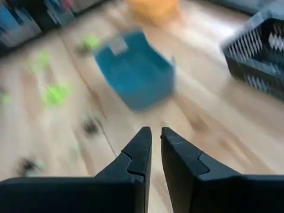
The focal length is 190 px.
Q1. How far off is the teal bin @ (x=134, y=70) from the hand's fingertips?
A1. Approximately 26.3 centimeters.

